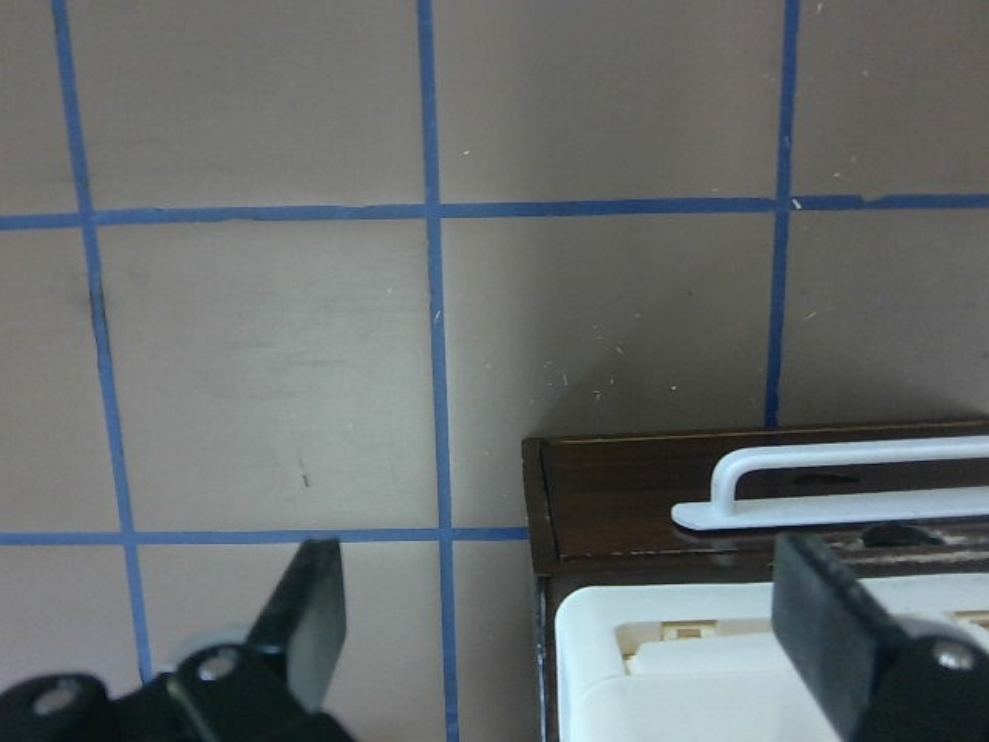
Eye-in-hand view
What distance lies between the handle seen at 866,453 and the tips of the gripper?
I'd put it at 10.6 in.
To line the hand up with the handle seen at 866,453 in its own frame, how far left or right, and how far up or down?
It's 6.6 in to the right and 1.8 in down.
